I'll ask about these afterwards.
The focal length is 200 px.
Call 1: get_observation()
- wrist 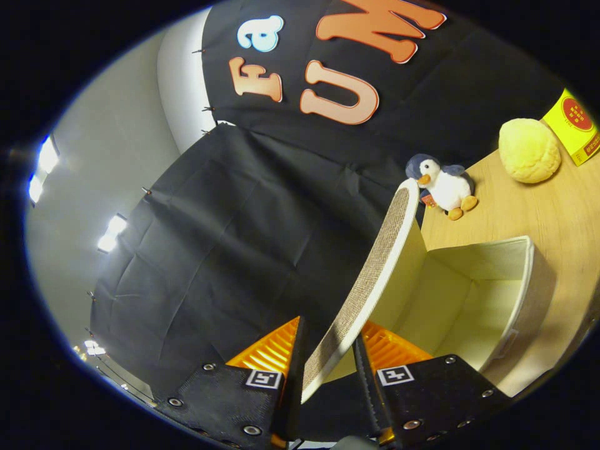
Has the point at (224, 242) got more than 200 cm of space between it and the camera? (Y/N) N
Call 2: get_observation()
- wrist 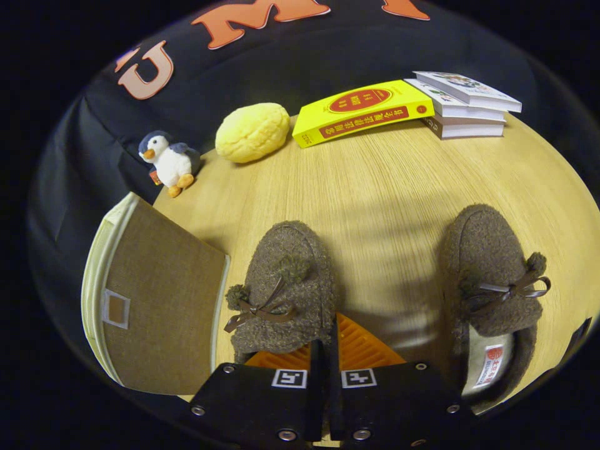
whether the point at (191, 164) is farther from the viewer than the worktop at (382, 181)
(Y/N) Y
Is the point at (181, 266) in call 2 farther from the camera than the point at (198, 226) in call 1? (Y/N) N
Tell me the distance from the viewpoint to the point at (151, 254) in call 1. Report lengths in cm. 79.4 cm
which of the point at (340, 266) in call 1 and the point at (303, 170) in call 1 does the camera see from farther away The point at (303, 170) in call 1
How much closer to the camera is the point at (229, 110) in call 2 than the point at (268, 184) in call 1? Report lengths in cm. 43.9 cm
